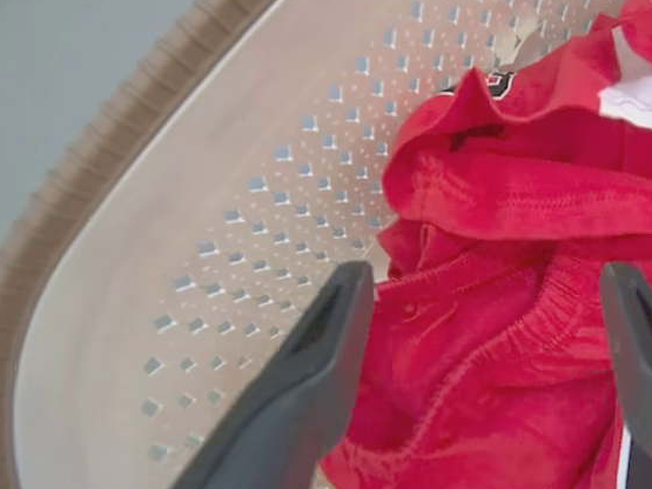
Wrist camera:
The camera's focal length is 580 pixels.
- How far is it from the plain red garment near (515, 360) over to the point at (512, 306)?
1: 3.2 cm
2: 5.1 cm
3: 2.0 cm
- 3
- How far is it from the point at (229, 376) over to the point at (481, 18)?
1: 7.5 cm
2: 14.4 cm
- 2
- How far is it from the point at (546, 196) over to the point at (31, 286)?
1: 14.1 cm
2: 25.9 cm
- 1
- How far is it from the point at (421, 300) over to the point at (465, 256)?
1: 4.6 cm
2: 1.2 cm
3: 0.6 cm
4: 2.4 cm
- 4
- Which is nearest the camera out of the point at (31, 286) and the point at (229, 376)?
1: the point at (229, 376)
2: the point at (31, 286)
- 2
